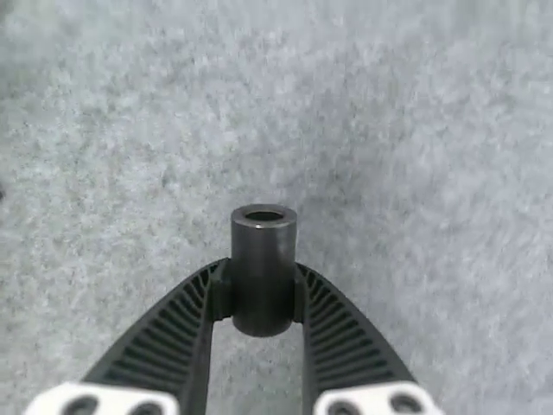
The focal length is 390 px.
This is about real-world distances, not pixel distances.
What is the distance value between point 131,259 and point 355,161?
5.66 inches

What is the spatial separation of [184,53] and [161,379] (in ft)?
0.750

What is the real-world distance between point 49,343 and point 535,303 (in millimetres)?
265

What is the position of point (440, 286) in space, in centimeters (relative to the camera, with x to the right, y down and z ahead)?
(8.7, 4.4, 21.9)

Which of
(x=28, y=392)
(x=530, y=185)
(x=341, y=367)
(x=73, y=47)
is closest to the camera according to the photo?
(x=341, y=367)

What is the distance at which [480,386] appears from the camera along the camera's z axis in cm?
20.4

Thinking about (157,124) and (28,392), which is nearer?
(28,392)

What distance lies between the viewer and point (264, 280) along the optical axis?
0.391 ft

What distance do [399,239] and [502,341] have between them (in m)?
0.076

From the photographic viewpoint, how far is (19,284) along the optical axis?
0.217 metres

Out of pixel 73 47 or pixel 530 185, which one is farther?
pixel 73 47

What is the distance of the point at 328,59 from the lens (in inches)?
10.16

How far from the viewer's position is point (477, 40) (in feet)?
0.863

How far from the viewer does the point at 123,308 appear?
214mm

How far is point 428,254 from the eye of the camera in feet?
0.734

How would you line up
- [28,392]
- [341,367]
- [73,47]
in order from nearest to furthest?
[341,367] → [28,392] → [73,47]

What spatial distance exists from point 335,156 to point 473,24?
138 mm

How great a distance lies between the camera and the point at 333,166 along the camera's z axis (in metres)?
0.238

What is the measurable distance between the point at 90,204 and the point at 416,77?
0.219m

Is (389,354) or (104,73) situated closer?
(389,354)

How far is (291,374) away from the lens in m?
0.205

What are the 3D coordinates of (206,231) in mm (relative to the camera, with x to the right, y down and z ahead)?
(-46, 14, 227)

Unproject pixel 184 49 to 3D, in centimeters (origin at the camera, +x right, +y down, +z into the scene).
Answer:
(-6.6, -10.5, 25.9)
